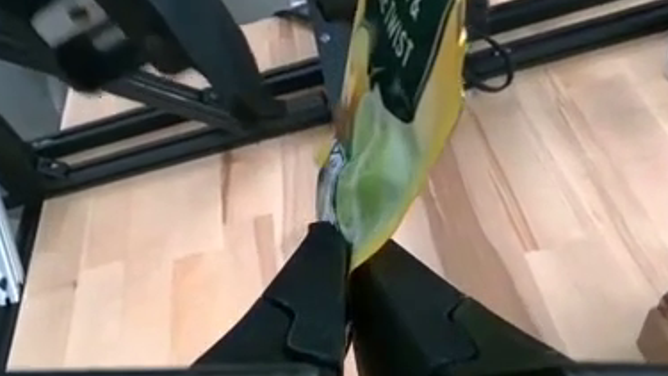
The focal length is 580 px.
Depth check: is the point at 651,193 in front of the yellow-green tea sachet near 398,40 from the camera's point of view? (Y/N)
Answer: N
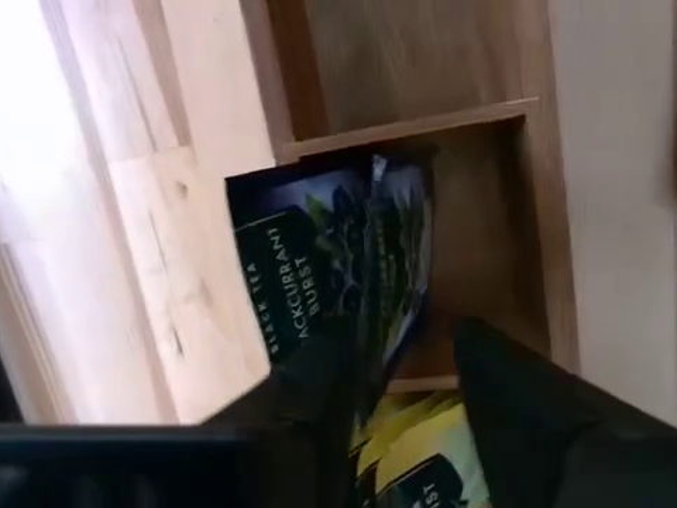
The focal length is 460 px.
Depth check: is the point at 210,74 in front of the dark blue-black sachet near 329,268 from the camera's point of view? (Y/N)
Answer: N
